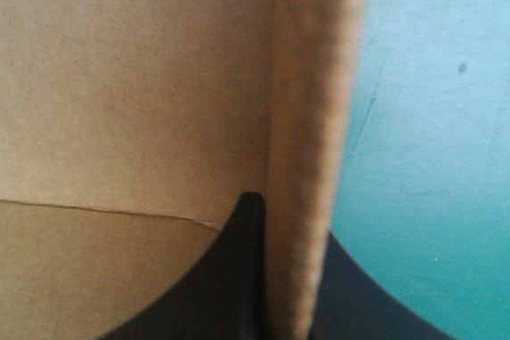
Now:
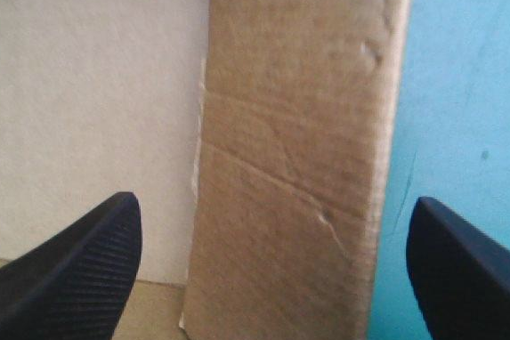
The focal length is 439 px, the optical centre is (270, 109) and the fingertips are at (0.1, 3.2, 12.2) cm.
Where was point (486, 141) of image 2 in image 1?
[465, 51]
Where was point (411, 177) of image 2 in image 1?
[375, 95]
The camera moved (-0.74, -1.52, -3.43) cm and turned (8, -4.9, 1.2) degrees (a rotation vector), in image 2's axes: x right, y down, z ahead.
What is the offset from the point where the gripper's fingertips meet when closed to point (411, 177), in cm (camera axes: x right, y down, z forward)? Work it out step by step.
Same point in image 1: (375, 95)
Lens distortion: small
Corrected for the turn = (375, 95) rotated by (-8, 4.9, -1.2) degrees = (417, 154)
Disparity in y = 154 - 177 = -23 px
Pixels from centre = 154 - 109 = 45 px
Depth = (focal length · move down - pixels from centre · move ahead) / disparity = (439 · (-1.52) - 45 · (-3.43)) / (-23) = (-667.28 - (-154.35)) / (-23) = -512.93 / (-23) = 22.3 cm
Right of the camera = (x - centre x) · depth / focal length = (411 - 270) · 22.3 / 439 = 7.2 cm
Down from the camera = (y - centre y) · depth / focal length = (177 - 109) · 22.3 / 439 = 3.5 cm
From the fingertips = (right, down, depth) - fingertips = (7.2, 3.5, 22.3) - (0.1, 3.2, 12.2) = (7.1, 0.3, 10.1) cm
Is that point where the fingertips would close? no
